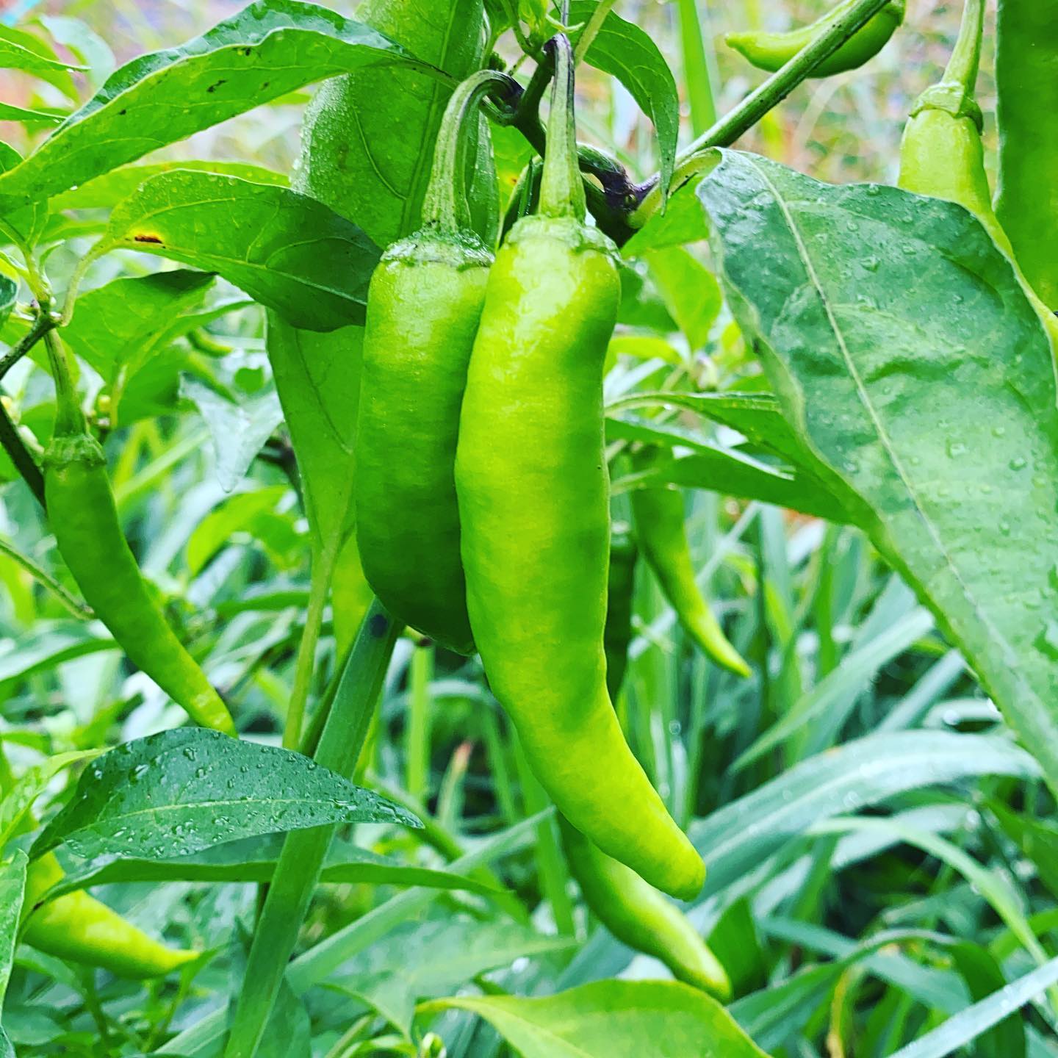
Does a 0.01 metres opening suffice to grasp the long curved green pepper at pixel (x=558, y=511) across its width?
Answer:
No.
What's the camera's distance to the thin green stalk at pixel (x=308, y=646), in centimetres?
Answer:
About 31.5 centimetres.
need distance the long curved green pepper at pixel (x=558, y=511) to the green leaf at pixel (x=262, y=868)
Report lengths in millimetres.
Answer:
About 127 millimetres.
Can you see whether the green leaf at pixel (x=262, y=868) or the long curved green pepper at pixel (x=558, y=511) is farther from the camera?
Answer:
The green leaf.
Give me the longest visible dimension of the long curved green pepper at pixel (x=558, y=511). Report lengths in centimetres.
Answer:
About 12.1 centimetres.
